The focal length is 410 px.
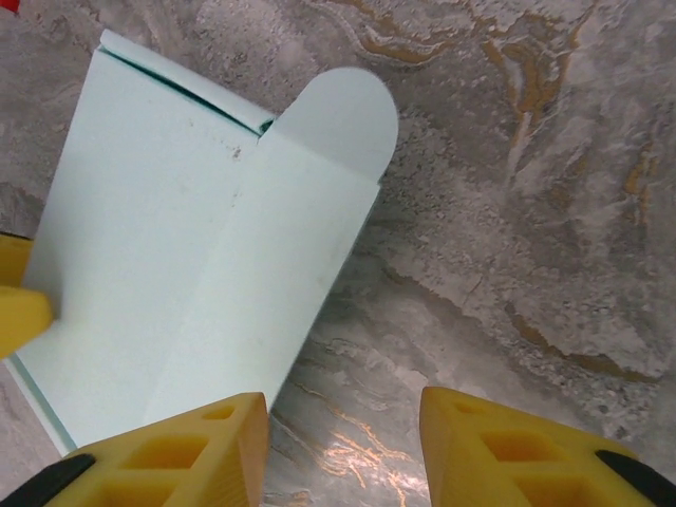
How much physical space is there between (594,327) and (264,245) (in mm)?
94

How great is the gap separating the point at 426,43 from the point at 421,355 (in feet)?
0.341

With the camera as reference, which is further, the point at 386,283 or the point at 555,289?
the point at 386,283

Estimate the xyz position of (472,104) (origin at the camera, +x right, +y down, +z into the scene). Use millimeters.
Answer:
(42, -47, 129)

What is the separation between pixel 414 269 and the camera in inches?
5.41

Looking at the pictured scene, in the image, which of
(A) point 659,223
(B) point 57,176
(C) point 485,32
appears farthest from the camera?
(B) point 57,176

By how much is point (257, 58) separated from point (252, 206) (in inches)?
3.55

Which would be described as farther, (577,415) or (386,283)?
(386,283)

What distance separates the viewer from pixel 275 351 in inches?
4.66

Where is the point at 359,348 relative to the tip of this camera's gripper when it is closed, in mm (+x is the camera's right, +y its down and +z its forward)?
(6, -2, 53)

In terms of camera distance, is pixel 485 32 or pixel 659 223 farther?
pixel 485 32

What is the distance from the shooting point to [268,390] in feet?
0.396

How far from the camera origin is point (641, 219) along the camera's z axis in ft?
0.349

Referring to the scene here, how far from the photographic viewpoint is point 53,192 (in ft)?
0.576

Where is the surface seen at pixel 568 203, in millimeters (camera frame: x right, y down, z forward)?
(64, -14, 115)

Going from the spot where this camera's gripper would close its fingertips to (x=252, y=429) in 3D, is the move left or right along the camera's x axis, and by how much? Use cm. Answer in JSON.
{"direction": "left", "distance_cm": 1.8}

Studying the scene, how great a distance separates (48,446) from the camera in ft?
0.825

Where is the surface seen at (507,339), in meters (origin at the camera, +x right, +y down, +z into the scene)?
(0.050, 0.025, 0.122)

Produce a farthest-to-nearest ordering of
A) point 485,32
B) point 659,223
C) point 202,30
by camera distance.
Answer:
point 202,30 > point 485,32 > point 659,223

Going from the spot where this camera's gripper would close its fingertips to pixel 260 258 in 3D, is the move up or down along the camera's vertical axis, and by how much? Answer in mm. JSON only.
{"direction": "up", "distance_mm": 34}

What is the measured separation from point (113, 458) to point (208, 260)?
0.233 feet

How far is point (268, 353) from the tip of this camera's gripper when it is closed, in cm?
3.5

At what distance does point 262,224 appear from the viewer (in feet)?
0.389

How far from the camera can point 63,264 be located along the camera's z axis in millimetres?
169

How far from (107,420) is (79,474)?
110 millimetres

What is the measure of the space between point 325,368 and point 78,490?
0.335 feet

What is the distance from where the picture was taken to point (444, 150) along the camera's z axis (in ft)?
0.439
